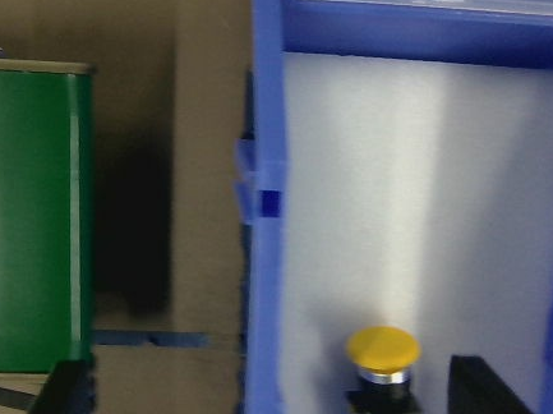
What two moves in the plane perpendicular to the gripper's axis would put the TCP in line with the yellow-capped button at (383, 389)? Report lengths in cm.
right 7.5, then down 8.3
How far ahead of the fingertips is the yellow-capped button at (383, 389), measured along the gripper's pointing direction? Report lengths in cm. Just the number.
15.1
